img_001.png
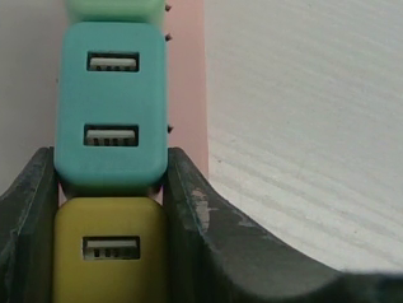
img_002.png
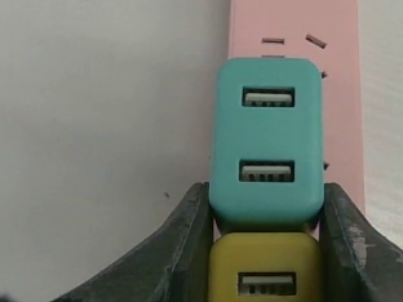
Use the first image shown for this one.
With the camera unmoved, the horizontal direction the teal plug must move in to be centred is right.
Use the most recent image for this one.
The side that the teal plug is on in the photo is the right.
